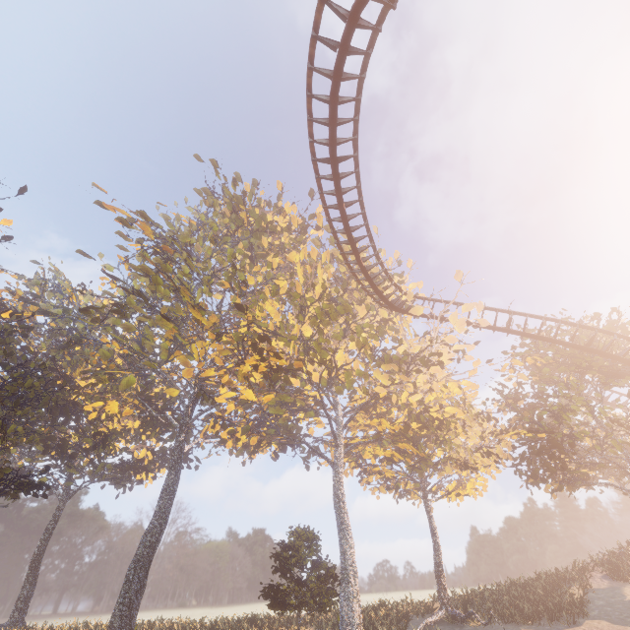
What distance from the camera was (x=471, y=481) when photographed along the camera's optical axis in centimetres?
3100

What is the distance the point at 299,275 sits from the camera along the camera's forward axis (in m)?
26.2

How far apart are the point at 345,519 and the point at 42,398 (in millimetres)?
22708

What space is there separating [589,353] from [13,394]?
3876 cm

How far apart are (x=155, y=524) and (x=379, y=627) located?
16397 millimetres

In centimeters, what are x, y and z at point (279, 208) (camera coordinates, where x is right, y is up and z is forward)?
(-400, 1189, 3506)

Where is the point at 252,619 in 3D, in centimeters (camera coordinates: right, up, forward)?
(-517, -2518, 2603)

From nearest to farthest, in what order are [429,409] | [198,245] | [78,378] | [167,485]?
[167,485]
[429,409]
[198,245]
[78,378]

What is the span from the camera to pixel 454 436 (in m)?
26.9

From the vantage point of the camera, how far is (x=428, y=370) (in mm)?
26859

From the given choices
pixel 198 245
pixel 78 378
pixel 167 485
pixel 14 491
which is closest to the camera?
pixel 14 491

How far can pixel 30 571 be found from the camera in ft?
89.6

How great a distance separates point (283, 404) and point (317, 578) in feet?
35.4

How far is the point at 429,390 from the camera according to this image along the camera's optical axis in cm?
2959

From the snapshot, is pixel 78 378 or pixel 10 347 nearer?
pixel 10 347

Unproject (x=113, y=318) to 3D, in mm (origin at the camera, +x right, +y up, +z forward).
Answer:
(-15657, -268, 24500)

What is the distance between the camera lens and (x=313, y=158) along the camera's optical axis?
15555 mm

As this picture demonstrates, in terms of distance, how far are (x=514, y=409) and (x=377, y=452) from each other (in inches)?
478

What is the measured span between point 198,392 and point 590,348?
91.7 feet

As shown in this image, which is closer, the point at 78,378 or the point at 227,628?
the point at 227,628

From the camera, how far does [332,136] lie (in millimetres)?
13844

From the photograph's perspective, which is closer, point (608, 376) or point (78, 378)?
point (608, 376)

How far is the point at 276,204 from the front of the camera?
35.0 metres
